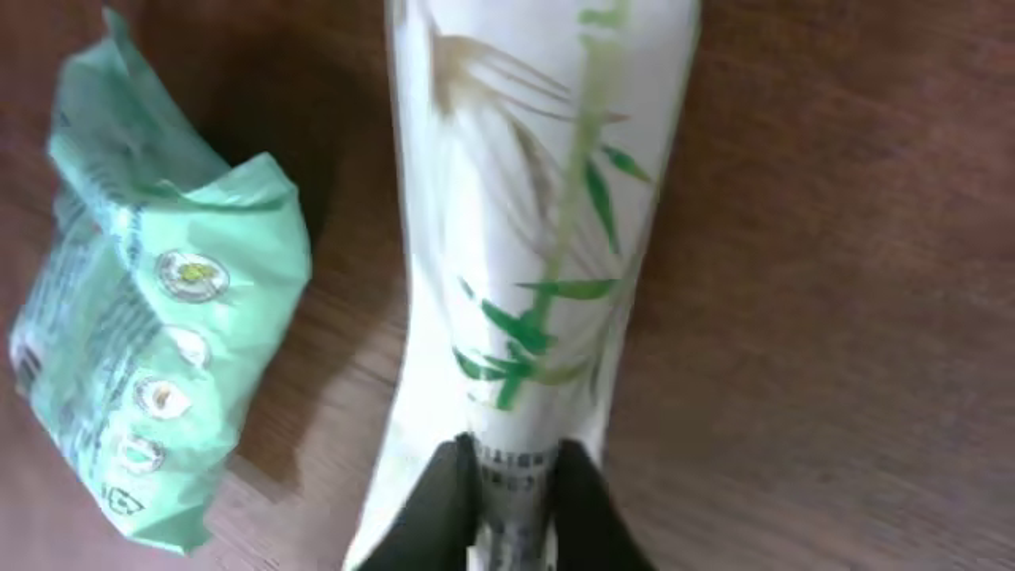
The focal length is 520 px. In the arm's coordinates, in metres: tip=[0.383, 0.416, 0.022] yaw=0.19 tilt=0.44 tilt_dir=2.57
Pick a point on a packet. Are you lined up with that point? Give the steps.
Packet: pixel (151, 319)
Where the gripper would land: (543, 414)
Gap right in the picture ≈ -0.084 m
Gap up in the picture ≈ 0.023 m
Picture right, in the arm's axes = (cos(yaw), sin(yaw)) = (cos(0.19), sin(0.19)) = (0.982, 0.189)
Picture up, in the arm's axes = (-sin(yaw), cos(yaw)) = (-0.189, 0.982)
Move = gap right × picture right + gap up × picture up = -0.084 × (0.982, 0.189) + 0.023 × (-0.189, 0.982) = (-0.087, 0.007) m
Target = tip + move = (0.383, 0.416) + (-0.087, 0.007) = (0.296, 0.423) m
Length of the move = √((-0.087)² + 0.007²) = 0.087 m
Lined up (within 0.02 m)? 0.087 ≥ 0.02, so no
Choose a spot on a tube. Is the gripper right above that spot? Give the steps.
Tube: pixel (540, 238)
Where the gripper would land: (543, 414)
Gap right in the picture ≈ 0.010 m
Gap up in the picture ≈ 0.044 m
Picture right, in the arm's axes = (cos(yaw), sin(yaw)) = (cos(0.19), sin(0.19)) = (0.982, 0.189)
Picture up, in the arm's axes = (-sin(yaw), cos(yaw)) = (-0.189, 0.982)
Move = gap right × picture right + gap up × picture up = 0.010 × (0.982, 0.189) + 0.044 × (-0.189, 0.982) = (0.002, 0.045) m
Target = tip + move = (0.383, 0.416) + (0.002, 0.045) = (0.385, 0.461) m
Length of the move = √(0.002² + 0.045²) = 0.045 m
Lined up (within 0.02 m)? 0.045 ≥ 0.02, so no
